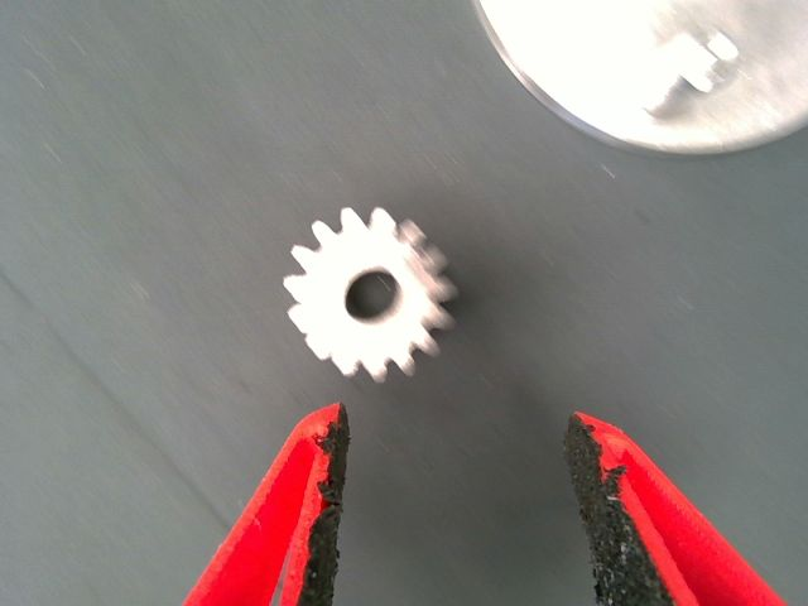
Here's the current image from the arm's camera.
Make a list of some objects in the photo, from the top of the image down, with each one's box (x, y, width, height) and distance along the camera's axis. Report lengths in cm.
1. round metal plate: [476, 0, 332, 153]; 13.7 cm
2. small metal part: [644, 32, 95, 87]; 13.6 cm
3. small metal part: [284, 208, 172, 175]; 12.8 cm

